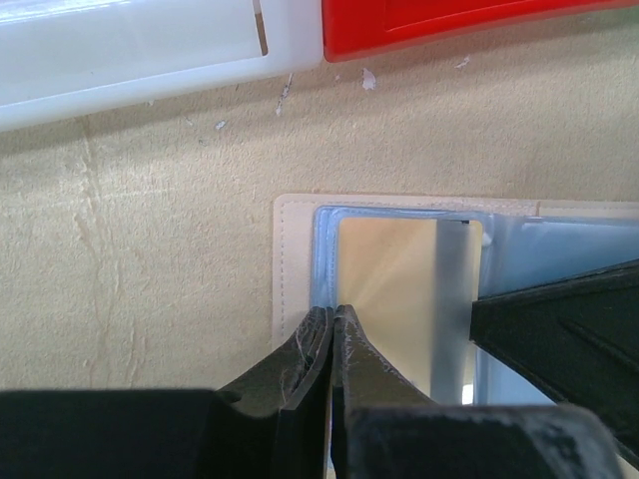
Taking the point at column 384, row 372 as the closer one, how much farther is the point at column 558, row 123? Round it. Around 3in
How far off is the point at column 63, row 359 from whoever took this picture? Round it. Around 6in
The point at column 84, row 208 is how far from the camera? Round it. Around 6in
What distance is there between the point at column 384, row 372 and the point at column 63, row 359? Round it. Around 5in
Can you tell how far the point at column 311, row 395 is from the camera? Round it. Around 3in
